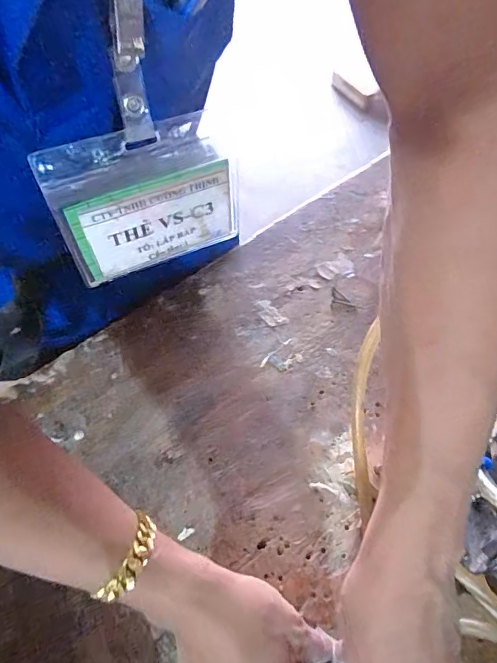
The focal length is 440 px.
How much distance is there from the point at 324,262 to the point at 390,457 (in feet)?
1.016

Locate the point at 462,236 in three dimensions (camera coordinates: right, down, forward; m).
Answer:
(0.087, -0.038, 0.177)

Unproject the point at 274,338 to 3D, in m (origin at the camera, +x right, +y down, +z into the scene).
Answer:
(0.027, 0.007, 0.448)

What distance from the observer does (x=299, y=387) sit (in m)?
0.418

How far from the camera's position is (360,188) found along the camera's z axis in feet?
1.864

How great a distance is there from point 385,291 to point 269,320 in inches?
9.34

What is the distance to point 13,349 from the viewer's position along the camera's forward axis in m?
0.386

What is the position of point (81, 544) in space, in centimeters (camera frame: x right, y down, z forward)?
(-8.8, 11.3, 23.0)

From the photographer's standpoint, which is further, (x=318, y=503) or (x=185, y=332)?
(x=185, y=332)

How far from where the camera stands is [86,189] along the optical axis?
0.224 m

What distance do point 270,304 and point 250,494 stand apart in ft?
0.649

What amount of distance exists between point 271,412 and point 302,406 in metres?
0.030

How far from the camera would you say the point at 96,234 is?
0.242m

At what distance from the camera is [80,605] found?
12.67 inches

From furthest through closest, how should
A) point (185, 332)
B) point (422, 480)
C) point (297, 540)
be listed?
point (185, 332)
point (297, 540)
point (422, 480)

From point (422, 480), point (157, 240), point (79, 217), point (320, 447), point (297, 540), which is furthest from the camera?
point (320, 447)

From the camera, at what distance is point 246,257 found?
0.510m

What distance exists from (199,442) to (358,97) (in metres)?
2.111

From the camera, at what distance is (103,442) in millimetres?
391

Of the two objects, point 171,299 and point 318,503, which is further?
point 171,299

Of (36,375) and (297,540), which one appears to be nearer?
(297,540)

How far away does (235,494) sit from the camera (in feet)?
1.204

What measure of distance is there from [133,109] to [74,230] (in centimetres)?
6.7
